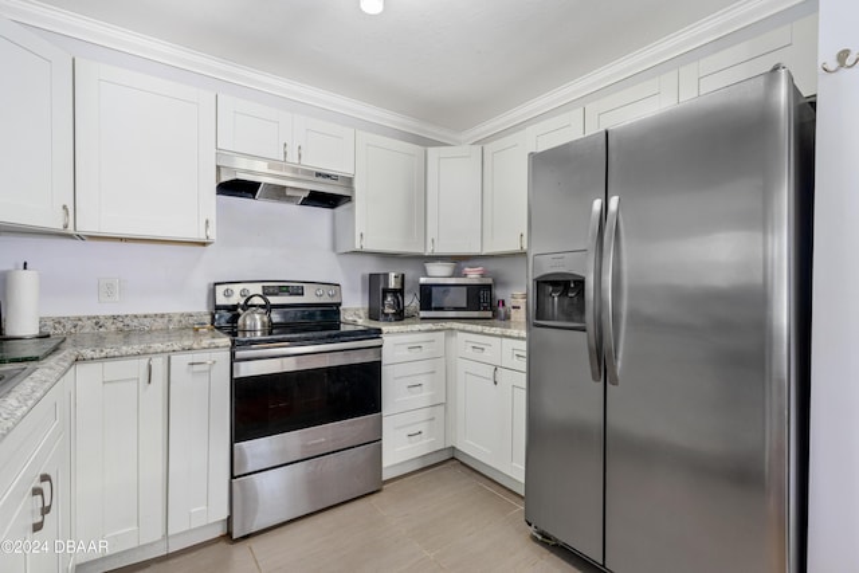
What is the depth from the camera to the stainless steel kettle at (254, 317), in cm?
217.0
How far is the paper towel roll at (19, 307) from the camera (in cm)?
172.6
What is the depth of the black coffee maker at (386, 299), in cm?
270.9
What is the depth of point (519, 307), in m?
2.797
